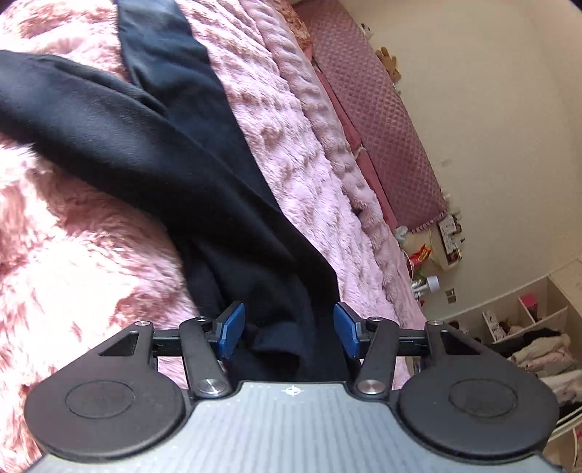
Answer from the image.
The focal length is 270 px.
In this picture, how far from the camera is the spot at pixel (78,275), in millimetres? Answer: Approximately 109 millimetres.
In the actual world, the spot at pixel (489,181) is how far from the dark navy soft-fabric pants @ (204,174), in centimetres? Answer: Approximately 248.0 centimetres.
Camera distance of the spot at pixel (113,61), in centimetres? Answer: Approximately 15.8 centimetres.
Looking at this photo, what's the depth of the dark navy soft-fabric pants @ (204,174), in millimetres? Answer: Approximately 171 millimetres.
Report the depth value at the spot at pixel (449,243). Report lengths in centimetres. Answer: Approximately 196.2 centimetres.
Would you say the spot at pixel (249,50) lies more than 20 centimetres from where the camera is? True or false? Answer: True.
